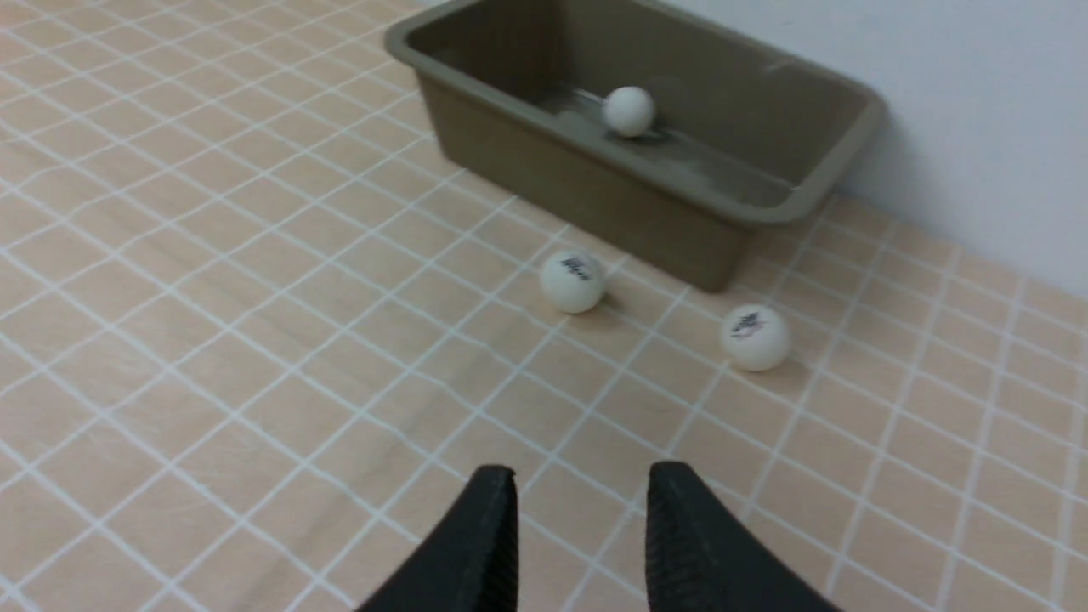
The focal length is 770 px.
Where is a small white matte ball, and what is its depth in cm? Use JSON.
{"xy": [629, 103], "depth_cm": 61.6}
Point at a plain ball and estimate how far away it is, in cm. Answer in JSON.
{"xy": [753, 330], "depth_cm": 44.1}
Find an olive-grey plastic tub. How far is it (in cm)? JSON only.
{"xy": [768, 120], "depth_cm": 60.9}
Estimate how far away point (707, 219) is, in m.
0.456
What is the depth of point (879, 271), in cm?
55.6
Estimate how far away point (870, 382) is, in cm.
47.4
